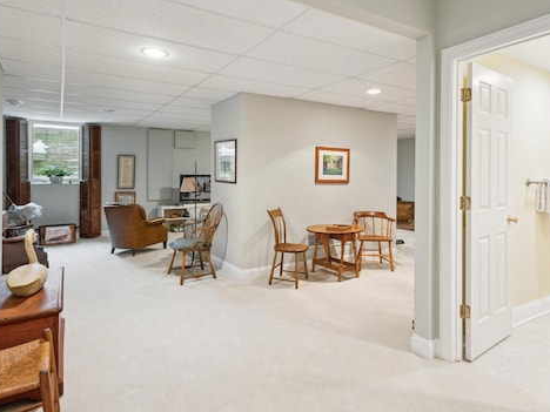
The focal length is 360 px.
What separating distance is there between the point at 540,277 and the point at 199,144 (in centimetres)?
724

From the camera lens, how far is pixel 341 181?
5.43 metres

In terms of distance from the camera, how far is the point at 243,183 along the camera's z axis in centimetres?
459

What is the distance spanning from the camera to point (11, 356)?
1.79 meters

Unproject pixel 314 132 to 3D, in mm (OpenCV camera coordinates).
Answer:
(572, -1073, 5106)

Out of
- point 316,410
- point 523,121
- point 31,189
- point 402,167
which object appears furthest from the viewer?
point 402,167

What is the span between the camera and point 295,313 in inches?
137

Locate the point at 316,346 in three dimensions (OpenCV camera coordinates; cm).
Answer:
(33, 108, 280)

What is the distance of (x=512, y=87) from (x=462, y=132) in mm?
914

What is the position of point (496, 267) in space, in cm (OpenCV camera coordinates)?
(172, 47, 275)

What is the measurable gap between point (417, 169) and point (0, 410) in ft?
9.79

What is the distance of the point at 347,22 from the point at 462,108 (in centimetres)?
101

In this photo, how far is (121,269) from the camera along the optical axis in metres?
5.19

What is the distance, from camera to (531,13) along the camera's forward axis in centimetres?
191

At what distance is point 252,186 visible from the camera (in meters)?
4.65

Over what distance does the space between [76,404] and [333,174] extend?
4118 millimetres

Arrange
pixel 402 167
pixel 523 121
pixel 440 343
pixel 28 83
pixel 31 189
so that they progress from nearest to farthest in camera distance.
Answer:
pixel 440 343 < pixel 523 121 < pixel 28 83 < pixel 31 189 < pixel 402 167

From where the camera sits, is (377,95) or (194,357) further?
(377,95)

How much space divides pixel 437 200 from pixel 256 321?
1.89 meters

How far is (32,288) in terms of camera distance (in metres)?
2.20

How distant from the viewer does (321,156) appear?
204 inches

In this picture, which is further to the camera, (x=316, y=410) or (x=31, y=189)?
(x=31, y=189)

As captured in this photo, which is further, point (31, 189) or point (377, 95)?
point (31, 189)
